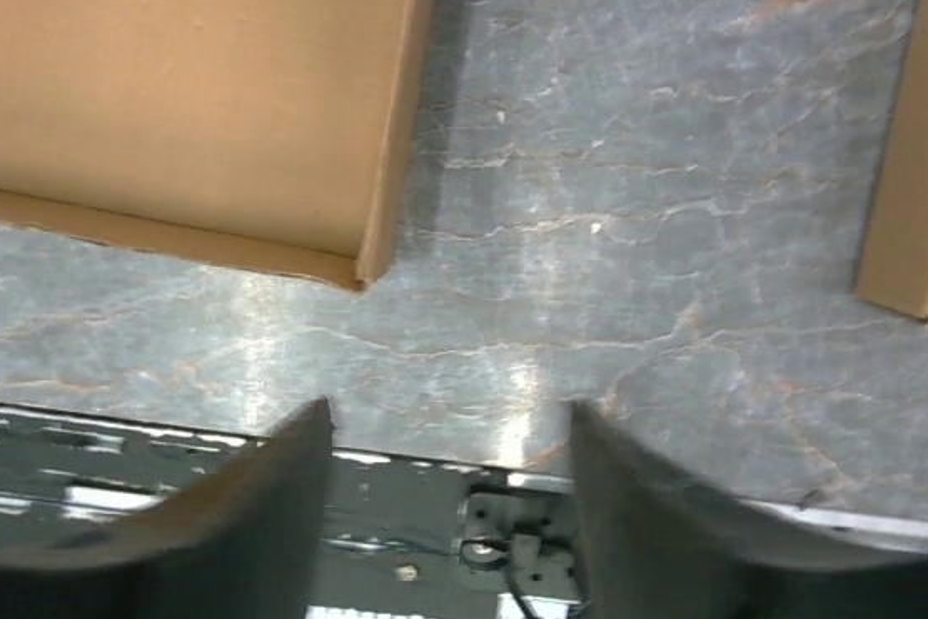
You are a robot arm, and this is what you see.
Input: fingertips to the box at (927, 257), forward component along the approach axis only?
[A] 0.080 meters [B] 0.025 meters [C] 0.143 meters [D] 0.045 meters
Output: [C] 0.143 meters
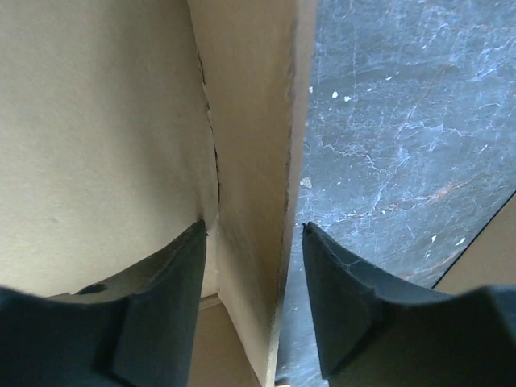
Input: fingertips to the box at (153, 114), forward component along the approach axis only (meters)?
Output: 0.012 meters
